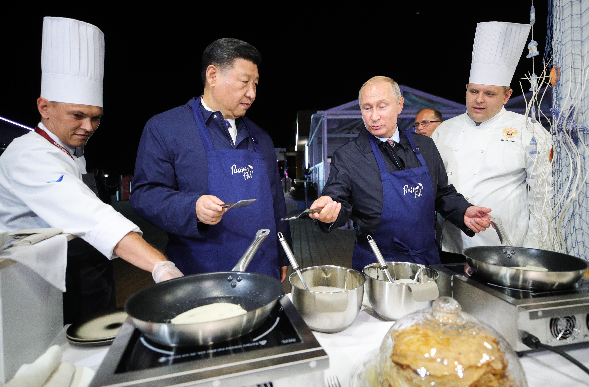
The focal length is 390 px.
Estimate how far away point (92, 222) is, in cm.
99.2
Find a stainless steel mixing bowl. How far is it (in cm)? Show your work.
Position in the image: (393, 292)
Edge pixels: (368, 297), (437, 276)
Size in the image = sqrt((437 - 368)**2 + (297 - 276)**2) = 72 px
True size ~ 17.2 cm
Depth = focal length * true size / size in the image = 390 * 17.2 / 72 = 93.2 cm
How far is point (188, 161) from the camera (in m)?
1.33
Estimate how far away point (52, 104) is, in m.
1.24
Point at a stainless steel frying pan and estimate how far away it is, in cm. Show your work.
Position in the image: (205, 293)
Edge pixels: (133, 321), (281, 284)
Size in the image = sqrt((281 - 133)**2 + (321 - 284)**2) = 153 px
True size ~ 30.8 cm
Depth = focal length * true size / size in the image = 390 * 30.8 / 153 = 78.5 cm
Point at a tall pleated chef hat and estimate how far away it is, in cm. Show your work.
Position in the image: (72, 61)
Edge pixels: (65, 17), (78, 103)
Size in the image = sqrt((78 - 65)**2 + (103 - 17)**2) = 87 px
True size ~ 29.1 cm
Depth = focal length * true size / size in the image = 390 * 29.1 / 87 = 130.4 cm
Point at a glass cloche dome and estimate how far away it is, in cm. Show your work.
Position in the image: (446, 351)
Edge pixels: (381, 345), (519, 360)
Size in the image = sqrt((519 - 381)**2 + (360 - 345)**2) = 139 px
True size ~ 22.7 cm
Depth = focal length * true size / size in the image = 390 * 22.7 / 139 = 63.7 cm
